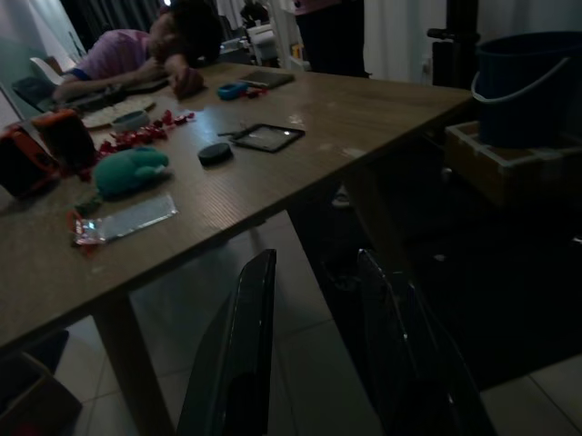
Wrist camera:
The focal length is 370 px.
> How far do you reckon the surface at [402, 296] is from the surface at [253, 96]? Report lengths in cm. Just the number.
73.3
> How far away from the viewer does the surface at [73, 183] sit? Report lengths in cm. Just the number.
58.5
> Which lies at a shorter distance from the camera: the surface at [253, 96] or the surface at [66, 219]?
surface at [66, 219]
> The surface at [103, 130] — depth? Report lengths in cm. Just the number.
82.8
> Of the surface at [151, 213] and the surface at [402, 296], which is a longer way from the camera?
surface at [151, 213]
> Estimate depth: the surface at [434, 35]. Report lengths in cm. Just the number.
138.7
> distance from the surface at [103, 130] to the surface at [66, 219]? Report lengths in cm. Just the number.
43.1
